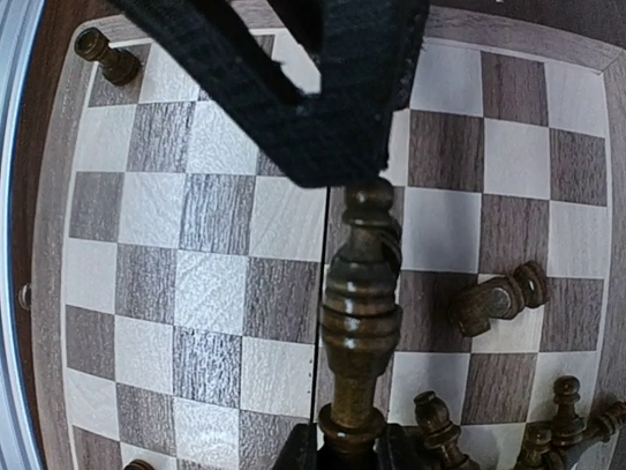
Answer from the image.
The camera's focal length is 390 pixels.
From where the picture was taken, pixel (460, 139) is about 14 centimeters away.
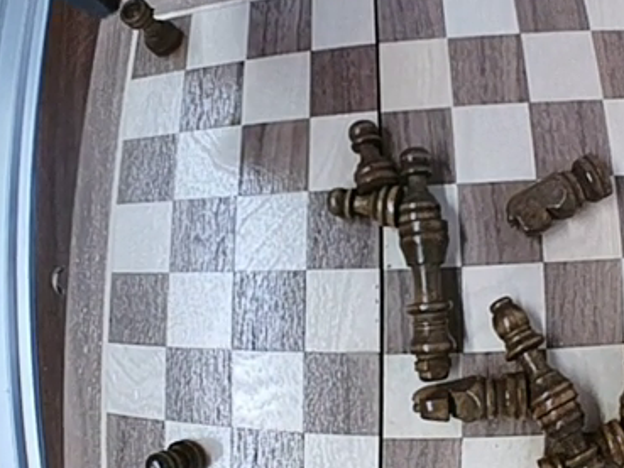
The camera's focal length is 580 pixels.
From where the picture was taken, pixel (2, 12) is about 33 centimeters away.
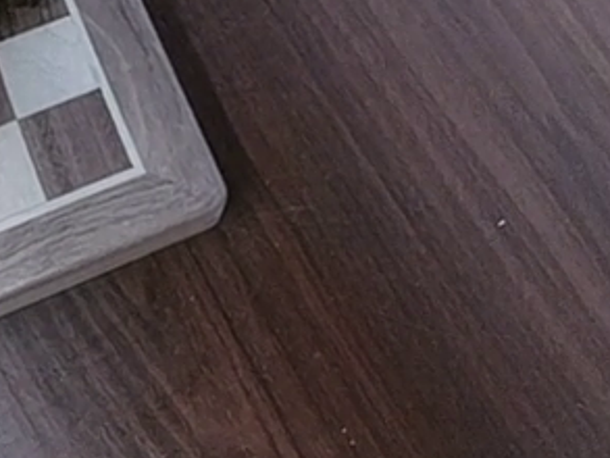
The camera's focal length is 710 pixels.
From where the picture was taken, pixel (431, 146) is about 27 centimeters away.
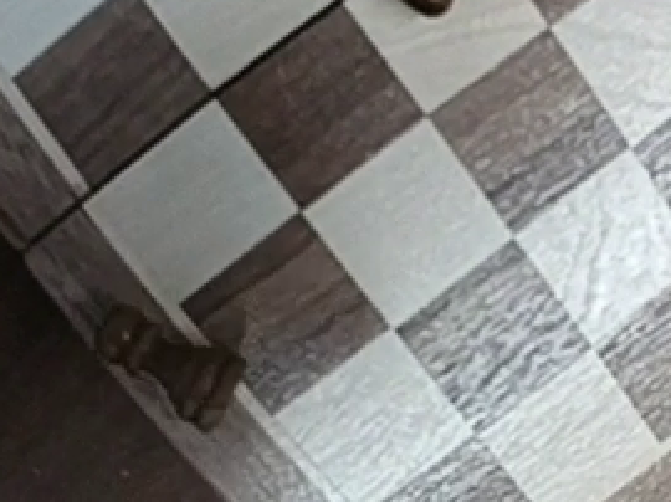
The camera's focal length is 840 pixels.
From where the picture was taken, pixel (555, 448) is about 17 centimeters away.
